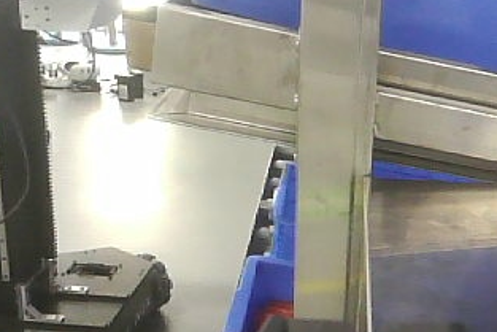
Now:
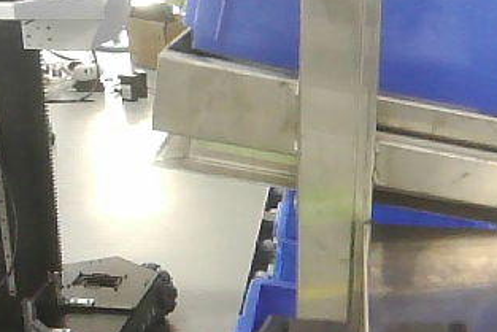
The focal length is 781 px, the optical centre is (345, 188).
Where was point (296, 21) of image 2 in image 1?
out of view
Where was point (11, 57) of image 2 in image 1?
[9, 35]
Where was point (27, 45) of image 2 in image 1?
[25, 25]
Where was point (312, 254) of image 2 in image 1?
[311, 207]
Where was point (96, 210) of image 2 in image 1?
[91, 205]
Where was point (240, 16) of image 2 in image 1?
out of view
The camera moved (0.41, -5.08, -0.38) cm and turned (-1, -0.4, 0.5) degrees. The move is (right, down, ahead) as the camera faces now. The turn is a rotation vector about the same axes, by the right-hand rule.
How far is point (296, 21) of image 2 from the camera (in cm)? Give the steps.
Same point in image 1: out of view, so can't triangulate
Estimated depth ≈ 68.6 cm
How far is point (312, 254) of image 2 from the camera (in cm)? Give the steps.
Same point in image 1: (311, 207)
Lens distortion: small
Corrected for the turn = (311, 207) rotated by (1, 0.4, -0.5) degrees = (317, 194)
Parallax in y = 194 − 254 = -60 px
Pixels from centre = 194 − 188 = 6 px
Depth = (focal length × move down − pixels from centre × move ahead) ÷ parallax = (781 × (-5.08) − 6 × (-0.38)) ÷ (-60) = (-3967.48 − (-2.28)) ÷ (-60) = -3965.2 ÷ (-60) = 66.1 cm
